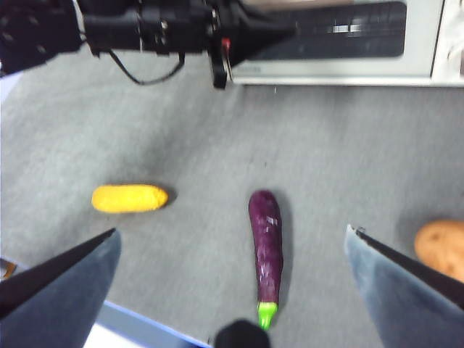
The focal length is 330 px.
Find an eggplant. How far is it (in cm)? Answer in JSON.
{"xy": [267, 243], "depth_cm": 39.0}
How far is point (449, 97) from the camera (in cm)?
43.1
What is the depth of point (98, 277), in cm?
10.6
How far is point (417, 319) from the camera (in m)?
0.089
